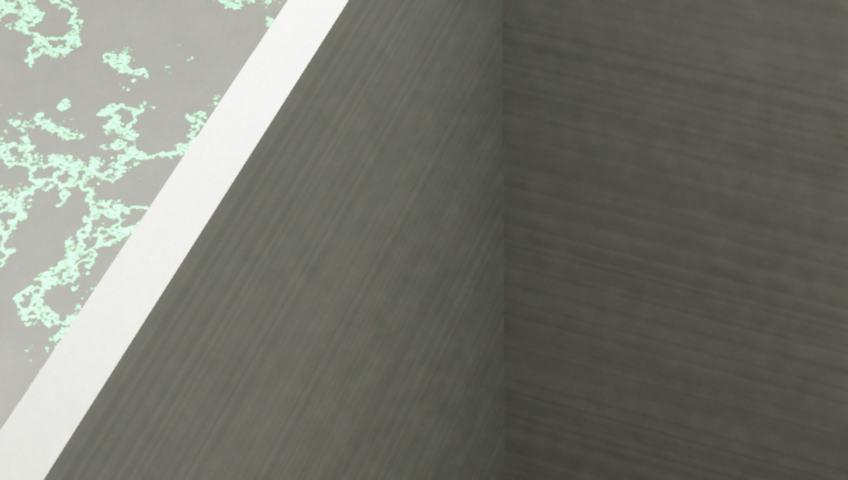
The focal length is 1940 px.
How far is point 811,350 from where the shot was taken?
399 millimetres

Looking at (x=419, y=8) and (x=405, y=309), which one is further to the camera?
(x=405, y=309)

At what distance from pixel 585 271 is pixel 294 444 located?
11.5cm

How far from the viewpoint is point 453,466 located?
417mm

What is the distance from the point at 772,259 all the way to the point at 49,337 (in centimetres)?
118.5

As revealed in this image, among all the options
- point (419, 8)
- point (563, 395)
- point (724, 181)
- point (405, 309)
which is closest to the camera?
point (419, 8)

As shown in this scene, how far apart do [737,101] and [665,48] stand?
1.7 cm

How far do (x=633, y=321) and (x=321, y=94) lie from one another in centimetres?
14.9

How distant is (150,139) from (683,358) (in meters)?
1.286

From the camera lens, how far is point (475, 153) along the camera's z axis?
1.219 ft

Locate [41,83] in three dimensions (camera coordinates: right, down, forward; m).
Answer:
(-0.338, -0.138, 1.718)

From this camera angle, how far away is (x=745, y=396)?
416 millimetres

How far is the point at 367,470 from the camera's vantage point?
354mm

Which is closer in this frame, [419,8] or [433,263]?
[419,8]

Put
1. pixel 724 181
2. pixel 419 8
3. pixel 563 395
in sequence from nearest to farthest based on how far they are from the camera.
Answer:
pixel 419 8
pixel 724 181
pixel 563 395

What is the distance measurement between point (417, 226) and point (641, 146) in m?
0.055

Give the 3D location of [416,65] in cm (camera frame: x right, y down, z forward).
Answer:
(-0.1, -2.9, 32.2)

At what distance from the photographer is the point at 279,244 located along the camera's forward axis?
28.1 centimetres

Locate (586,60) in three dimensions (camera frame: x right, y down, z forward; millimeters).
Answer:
(31, -34, 366)

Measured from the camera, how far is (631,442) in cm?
44.2

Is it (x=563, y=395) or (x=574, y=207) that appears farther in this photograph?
(x=563, y=395)

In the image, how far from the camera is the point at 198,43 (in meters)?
1.748

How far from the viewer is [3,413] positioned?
1.461 m
